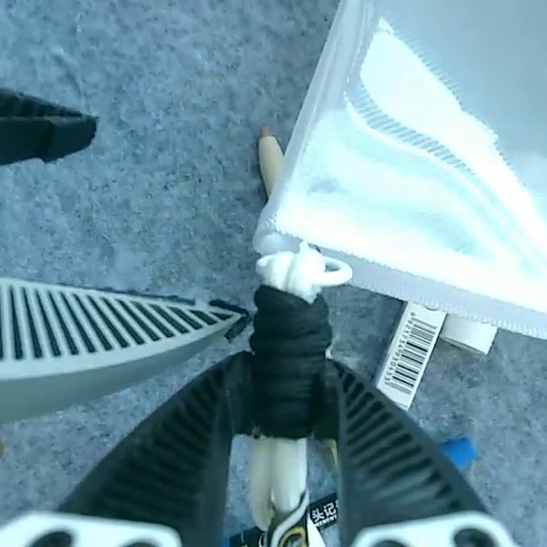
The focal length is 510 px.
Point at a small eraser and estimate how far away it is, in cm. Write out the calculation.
Position in the image: (470, 335)
Endpoints: (442, 325), (491, 342)
Size in pixels = sqrt((491 - 442)^2 + (342 - 325)^2) = 52 px
Real size ≈ 2.0 cm
Distance = focal length * real size / size in pixels = 510 * 2.0 / 52 = 19.6 cm
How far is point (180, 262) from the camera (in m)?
0.21
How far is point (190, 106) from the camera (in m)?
0.22
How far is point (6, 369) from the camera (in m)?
0.09
